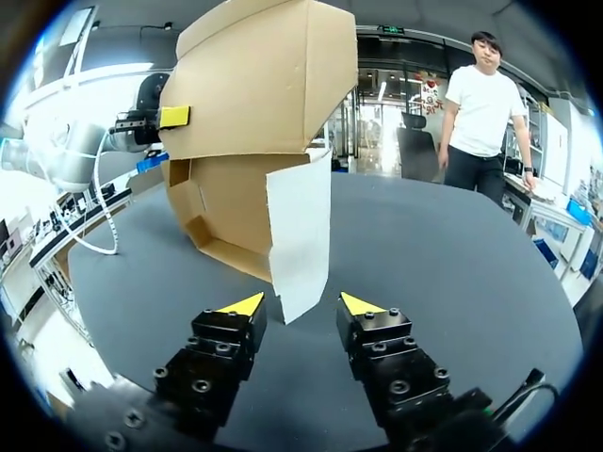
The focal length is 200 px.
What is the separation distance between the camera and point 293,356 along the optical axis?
0.133 m

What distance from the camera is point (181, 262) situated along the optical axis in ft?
0.808

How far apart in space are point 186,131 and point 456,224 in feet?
1.461

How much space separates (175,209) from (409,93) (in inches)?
133.24

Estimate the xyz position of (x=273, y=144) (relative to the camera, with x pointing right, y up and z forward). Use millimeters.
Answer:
(-21, 58, 133)

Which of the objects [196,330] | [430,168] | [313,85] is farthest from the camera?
[430,168]

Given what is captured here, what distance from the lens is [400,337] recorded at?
0.228 ft

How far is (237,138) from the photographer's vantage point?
0.145 meters

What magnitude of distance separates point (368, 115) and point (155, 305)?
4592 millimetres

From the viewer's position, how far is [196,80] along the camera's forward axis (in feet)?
0.470

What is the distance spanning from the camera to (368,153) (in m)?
4.033

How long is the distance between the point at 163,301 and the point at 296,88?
0.820 feet

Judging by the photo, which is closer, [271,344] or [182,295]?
[271,344]

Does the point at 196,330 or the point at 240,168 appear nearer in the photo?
the point at 196,330

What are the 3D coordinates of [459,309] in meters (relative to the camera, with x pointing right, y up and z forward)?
(0.162, -0.086, 0.145)

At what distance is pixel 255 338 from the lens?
0.279 ft

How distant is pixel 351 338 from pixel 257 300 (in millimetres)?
53

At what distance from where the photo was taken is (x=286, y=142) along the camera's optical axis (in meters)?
0.127

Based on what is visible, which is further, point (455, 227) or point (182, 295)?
point (455, 227)

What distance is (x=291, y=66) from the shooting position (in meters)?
0.104

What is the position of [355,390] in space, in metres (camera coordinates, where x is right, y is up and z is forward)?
(0.038, -0.118, 0.102)

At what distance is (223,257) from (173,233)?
0.528ft

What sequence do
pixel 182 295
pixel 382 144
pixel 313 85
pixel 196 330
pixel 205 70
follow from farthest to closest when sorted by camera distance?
pixel 382 144 → pixel 182 295 → pixel 205 70 → pixel 313 85 → pixel 196 330
